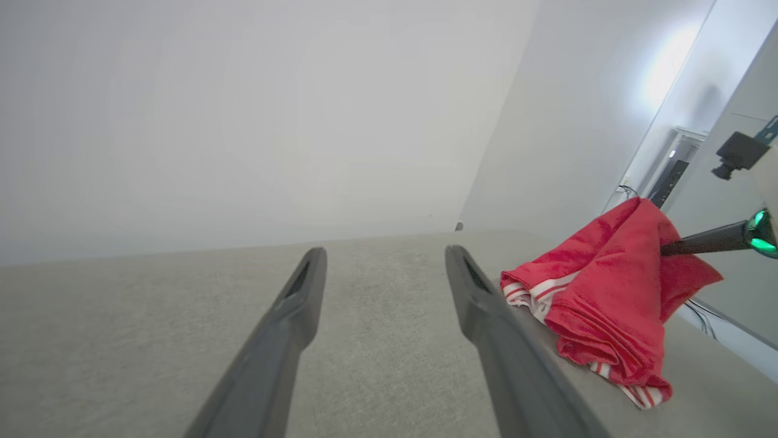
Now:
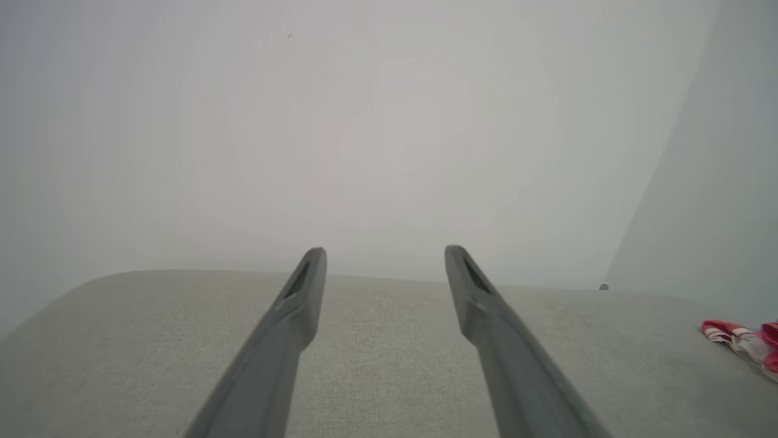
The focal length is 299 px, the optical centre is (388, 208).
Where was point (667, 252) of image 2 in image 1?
[524, 187]
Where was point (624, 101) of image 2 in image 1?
[495, 25]
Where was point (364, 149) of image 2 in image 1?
[158, 61]
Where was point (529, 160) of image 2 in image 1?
[398, 89]
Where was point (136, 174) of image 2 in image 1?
out of view
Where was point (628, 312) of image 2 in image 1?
[496, 252]
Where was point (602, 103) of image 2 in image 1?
[474, 23]
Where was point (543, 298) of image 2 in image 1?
[413, 250]
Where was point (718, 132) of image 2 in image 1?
[573, 69]
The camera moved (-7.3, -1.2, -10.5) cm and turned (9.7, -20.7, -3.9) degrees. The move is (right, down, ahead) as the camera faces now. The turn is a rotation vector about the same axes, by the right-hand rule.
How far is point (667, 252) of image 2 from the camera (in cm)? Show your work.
Same point in image 1: (524, 187)
Lens distortion: too large to triangulate
Depth ≈ 75.3 cm
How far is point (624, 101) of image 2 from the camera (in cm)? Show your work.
Same point in image 1: (495, 25)
Lens distortion: small
With the camera's turn undone = (495, 25) rotated by (-9.7, 20.7, 3.9) degrees = (637, 69)
Parallax in y = 69 - 101 = -32 px
Pixels from centre = 69 - 208 = -139 px
Depth = (focal length · move down - pixels from centre · move ahead) / parallax = (299 · (-1.2) - (-139) · (-10.5)) / (-32) = (-358.8 - 1459.5) / (-32) = -1818.3 / (-32) = 56.8 cm
